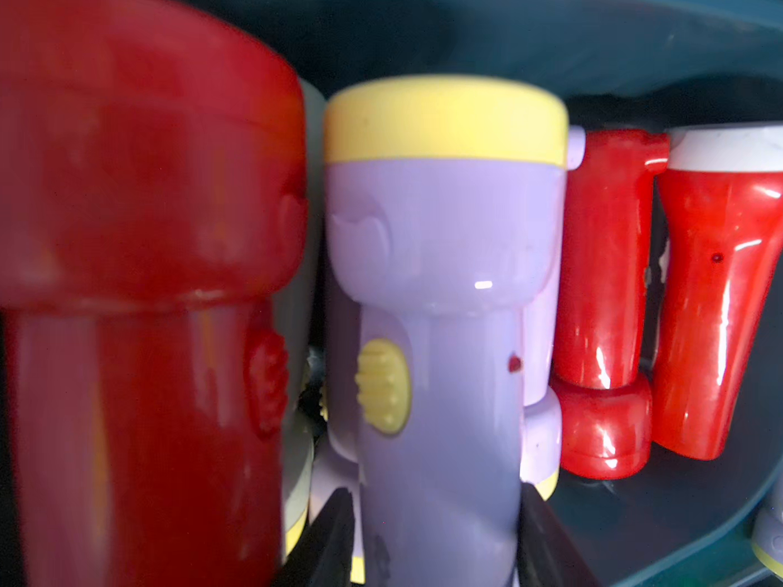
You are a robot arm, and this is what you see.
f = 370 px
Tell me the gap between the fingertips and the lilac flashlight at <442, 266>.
About 60 millimetres.
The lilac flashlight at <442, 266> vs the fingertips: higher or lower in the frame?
Higher.
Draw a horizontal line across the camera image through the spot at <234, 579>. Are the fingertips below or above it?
Above.
